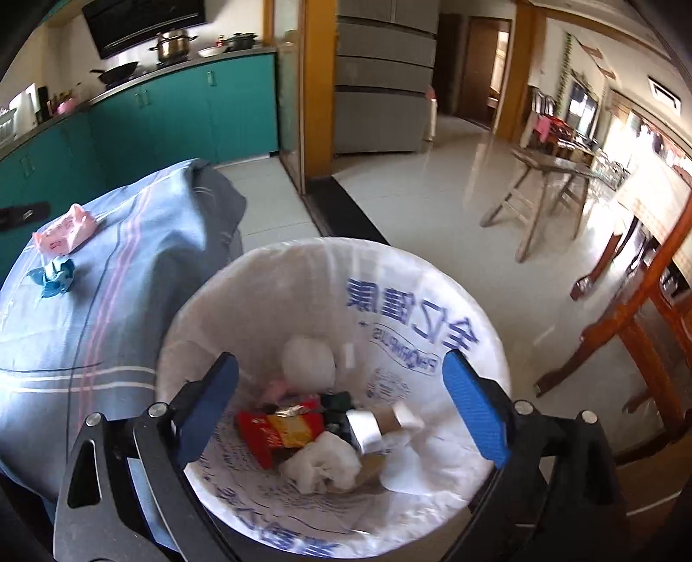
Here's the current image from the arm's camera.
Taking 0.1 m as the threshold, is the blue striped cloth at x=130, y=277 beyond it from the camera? Yes.
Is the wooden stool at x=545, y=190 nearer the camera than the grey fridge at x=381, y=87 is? Yes.
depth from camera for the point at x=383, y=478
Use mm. 191
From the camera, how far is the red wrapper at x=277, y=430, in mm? 235
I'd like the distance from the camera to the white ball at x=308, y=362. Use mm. 328
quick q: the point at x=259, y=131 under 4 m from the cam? Yes.
